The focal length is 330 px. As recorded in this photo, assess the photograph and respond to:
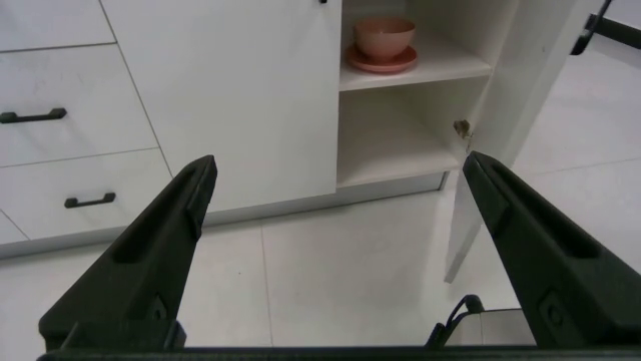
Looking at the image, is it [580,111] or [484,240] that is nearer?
[484,240]

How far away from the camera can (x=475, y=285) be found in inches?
31.53

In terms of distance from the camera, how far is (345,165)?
93.0cm

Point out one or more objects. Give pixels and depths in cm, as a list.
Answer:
- pink bowl [385, 36]: 71.5 cm
- shelf [440, 69]: 75.4 cm
- door [521, 80]: 67.7 cm

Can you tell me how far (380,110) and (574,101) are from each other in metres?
0.98

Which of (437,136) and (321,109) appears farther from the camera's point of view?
(437,136)

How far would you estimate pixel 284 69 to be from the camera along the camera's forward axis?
2.043 feet

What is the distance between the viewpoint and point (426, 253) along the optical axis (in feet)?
2.83

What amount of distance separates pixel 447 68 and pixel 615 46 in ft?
5.85

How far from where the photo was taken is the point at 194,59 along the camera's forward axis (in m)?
0.58

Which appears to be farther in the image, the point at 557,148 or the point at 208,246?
the point at 557,148

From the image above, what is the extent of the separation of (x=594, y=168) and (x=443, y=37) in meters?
0.75

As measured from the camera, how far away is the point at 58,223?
77.5cm

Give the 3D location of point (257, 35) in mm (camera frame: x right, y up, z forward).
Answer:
(-110, 267, 577)

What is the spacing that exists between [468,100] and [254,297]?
724 millimetres

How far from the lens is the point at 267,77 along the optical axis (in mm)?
627

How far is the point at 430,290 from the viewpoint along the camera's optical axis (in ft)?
2.60

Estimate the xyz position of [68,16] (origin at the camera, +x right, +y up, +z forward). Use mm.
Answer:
(-398, 270, 516)
